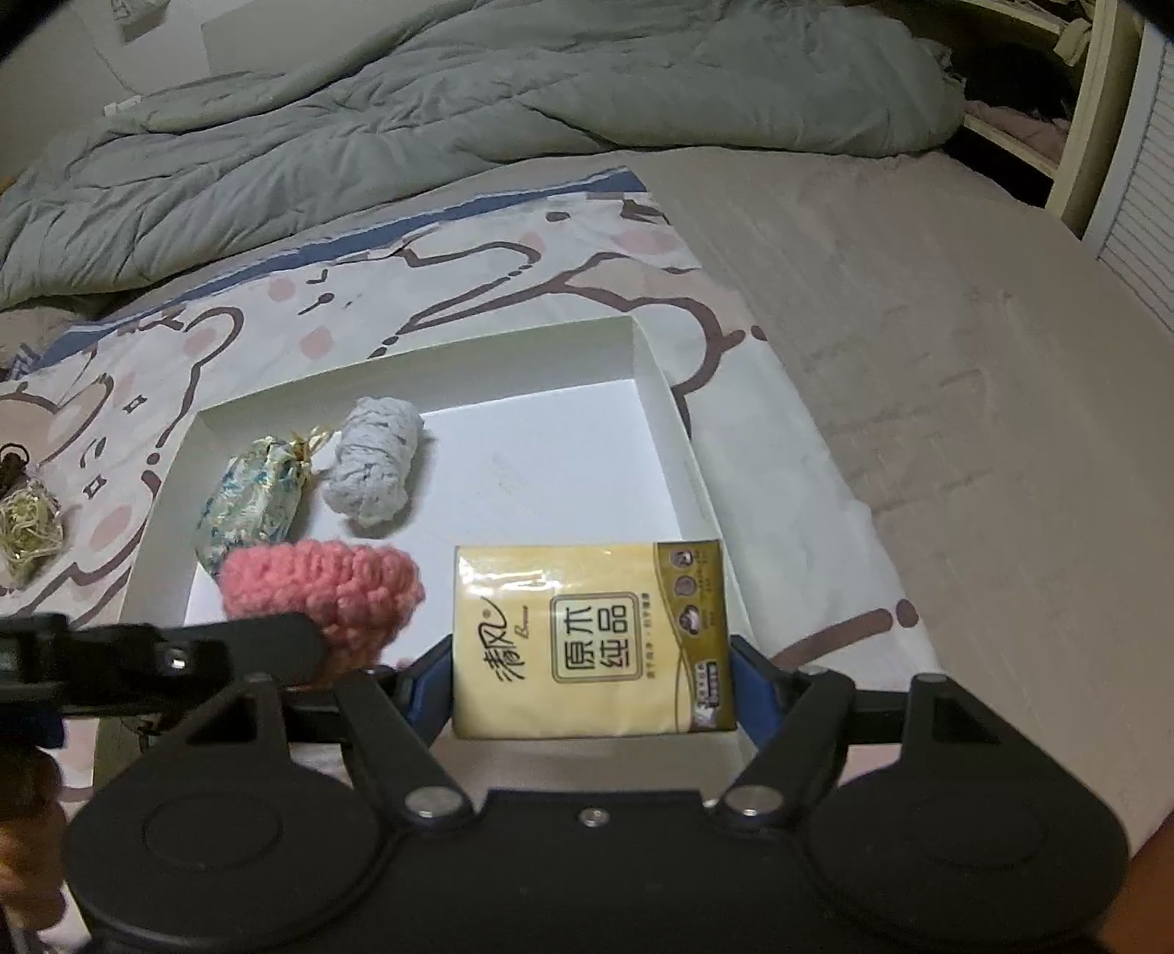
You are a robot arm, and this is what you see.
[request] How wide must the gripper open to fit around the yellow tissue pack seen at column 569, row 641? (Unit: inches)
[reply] 1.7 inches
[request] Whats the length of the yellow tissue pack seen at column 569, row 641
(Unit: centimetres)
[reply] 6.2 centimetres
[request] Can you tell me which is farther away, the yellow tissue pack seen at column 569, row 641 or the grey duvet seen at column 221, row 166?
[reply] the grey duvet
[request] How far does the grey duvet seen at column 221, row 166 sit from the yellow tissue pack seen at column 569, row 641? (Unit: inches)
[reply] 35.4 inches
